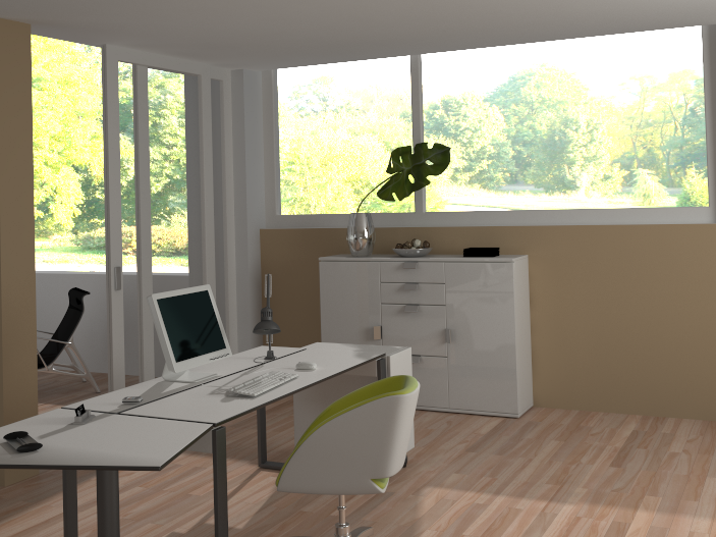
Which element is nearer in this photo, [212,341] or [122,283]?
[212,341]

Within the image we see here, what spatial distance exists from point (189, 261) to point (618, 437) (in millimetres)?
3280

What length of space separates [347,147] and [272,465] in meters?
2.86

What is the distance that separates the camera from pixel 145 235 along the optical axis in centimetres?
634

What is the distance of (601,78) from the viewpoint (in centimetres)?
628

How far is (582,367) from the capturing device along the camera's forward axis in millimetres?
6430

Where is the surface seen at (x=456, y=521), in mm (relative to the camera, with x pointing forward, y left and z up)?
(4424, -469, -1191)

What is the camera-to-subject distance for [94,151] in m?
14.6

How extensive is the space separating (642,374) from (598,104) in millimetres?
1897

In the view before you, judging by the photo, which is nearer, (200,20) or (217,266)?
(200,20)

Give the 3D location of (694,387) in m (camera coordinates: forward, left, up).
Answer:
(6.11, -2.24, -0.79)

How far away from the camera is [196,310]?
4.50 m

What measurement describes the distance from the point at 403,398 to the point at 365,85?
161 inches

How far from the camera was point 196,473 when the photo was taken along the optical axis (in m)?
5.29

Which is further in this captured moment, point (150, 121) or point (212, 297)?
point (150, 121)

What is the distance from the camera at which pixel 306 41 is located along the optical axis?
6012mm

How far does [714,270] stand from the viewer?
598cm

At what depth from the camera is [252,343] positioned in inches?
293

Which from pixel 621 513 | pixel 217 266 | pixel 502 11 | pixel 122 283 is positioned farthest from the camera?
pixel 217 266

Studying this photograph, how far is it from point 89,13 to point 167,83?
5.25 ft

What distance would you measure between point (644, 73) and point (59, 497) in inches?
180

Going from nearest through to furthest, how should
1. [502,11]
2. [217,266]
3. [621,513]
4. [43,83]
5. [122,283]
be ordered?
[621,513], [502,11], [122,283], [217,266], [43,83]

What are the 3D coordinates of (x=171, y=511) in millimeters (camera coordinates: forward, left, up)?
(4681, 940, -1211)
